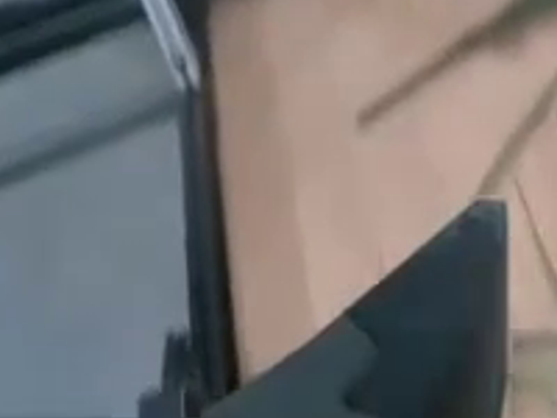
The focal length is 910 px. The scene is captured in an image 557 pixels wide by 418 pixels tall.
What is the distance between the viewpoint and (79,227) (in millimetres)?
1947

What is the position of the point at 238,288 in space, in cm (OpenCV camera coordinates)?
(-2.2, 4.8, 59.9)

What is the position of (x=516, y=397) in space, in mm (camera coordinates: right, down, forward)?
(124, 99, 468)

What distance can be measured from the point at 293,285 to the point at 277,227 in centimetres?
5.1

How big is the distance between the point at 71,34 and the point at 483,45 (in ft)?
1.24

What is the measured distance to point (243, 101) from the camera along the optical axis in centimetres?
70.5

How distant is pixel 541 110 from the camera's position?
22.53 inches

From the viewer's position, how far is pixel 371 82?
65.9cm

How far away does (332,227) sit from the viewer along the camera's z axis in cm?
59.3

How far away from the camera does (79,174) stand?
2.06m

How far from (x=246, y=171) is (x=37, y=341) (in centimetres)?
123.7

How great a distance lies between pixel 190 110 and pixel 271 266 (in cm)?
17.7

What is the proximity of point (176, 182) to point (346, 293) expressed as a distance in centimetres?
18.0

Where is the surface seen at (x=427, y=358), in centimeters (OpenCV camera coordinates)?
(1.2, 1.2, 7.2)

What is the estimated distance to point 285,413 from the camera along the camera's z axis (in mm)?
65

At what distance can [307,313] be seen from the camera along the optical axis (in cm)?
56.2

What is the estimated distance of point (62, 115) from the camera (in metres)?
2.21
